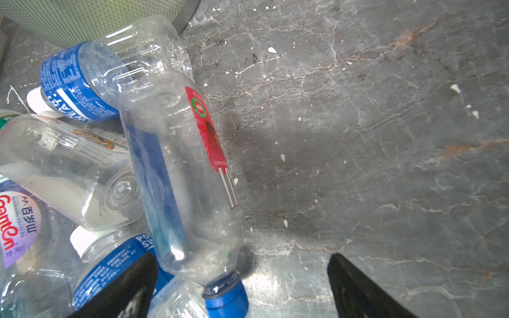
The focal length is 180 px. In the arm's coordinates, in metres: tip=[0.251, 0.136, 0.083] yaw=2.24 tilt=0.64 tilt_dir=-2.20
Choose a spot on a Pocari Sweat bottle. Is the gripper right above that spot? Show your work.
Pocari Sweat bottle: pixel (75, 93)
Going straight down, the gripper lands at: (257, 228)
Error right in the picture ≈ -0.152 m
Error up in the picture ≈ 0.114 m
Picture right, in the arm's axes = (cos(yaw), sin(yaw)) = (cos(2.24), sin(2.24)) = (-0.620, 0.784)
Picture up, in the arm's axes = (-sin(yaw), cos(yaw)) = (-0.784, -0.620)
Move = error right × picture right + error up × picture up = -0.152 × (-0.620, 0.784) + 0.114 × (-0.784, -0.620) = (0.005, -0.190) m
Target = tip + move = (0.251, 0.136) + (0.005, -0.190) = (0.256, -0.054) m
Distance to move = √(0.005² + (-0.190)²) = 0.190 m
Lined up (within 0.02 m)? 0.190 ≥ 0.02, so no
